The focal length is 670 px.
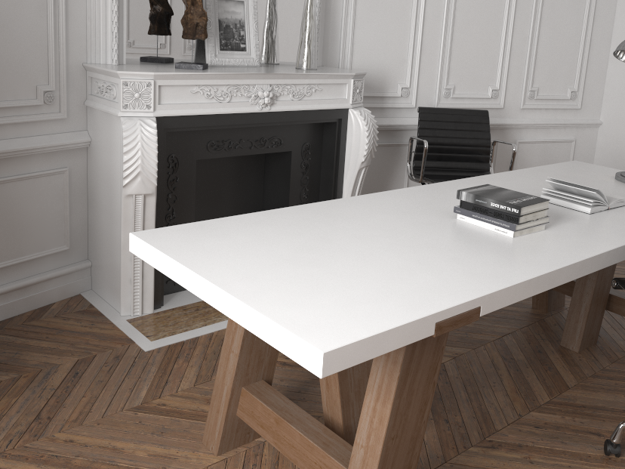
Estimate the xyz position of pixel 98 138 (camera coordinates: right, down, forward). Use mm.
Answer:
(-1014, -455, 3164)

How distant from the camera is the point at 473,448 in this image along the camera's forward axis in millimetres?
2388

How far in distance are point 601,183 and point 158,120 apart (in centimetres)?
209

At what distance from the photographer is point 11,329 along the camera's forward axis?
303 centimetres

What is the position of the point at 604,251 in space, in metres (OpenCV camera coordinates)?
(0.93, 0.06, 2.12)

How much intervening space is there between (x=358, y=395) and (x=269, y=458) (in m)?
0.39

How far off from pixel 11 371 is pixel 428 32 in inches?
123

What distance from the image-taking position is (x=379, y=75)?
14.0 feet

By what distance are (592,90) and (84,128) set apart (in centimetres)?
380

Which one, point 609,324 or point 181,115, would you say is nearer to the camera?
point 181,115

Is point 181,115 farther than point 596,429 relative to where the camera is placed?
Yes

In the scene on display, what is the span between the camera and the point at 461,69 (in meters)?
4.50

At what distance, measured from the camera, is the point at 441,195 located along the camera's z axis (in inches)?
107

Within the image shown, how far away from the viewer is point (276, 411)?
2140mm

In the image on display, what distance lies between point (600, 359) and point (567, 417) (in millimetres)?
587

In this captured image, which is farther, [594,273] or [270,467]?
[594,273]

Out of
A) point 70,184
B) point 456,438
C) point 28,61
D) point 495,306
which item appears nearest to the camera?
point 495,306

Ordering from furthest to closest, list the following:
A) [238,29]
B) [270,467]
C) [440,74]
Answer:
[440,74] → [238,29] → [270,467]

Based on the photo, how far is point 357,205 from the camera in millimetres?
2478

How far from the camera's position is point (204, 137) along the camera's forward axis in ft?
11.0

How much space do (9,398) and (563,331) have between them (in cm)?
236

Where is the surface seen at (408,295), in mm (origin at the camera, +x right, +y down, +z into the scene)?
(242, 152, 1695)

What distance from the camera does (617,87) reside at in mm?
5013
